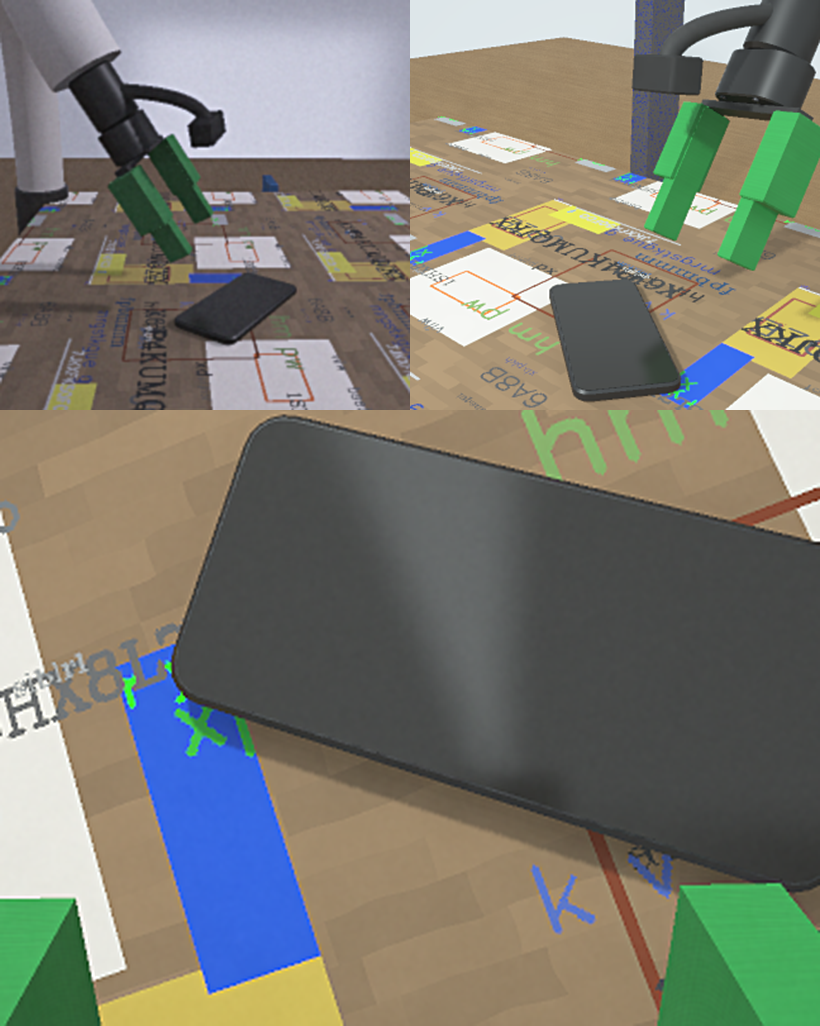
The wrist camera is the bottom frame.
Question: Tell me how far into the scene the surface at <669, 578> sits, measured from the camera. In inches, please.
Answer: around 6 in

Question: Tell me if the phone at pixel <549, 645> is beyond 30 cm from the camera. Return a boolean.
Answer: false

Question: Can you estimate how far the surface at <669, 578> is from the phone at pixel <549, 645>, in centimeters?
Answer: around 3 cm

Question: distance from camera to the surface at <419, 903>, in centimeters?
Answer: around 16 cm

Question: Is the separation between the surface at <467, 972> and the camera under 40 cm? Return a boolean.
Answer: true

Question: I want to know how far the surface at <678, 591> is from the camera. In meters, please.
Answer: around 0.16 m

